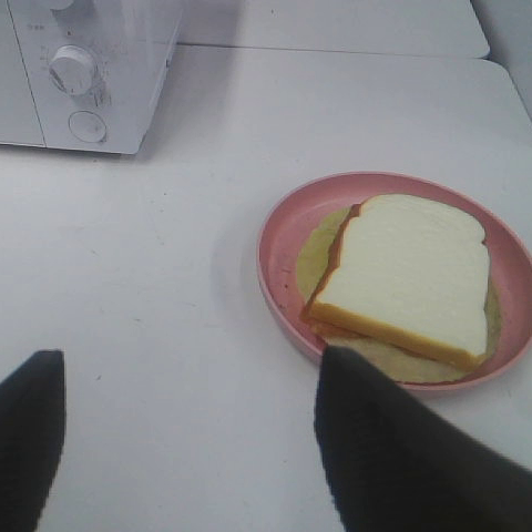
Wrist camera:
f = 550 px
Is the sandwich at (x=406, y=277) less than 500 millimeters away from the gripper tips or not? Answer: yes
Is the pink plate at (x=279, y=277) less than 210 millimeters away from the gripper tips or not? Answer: no
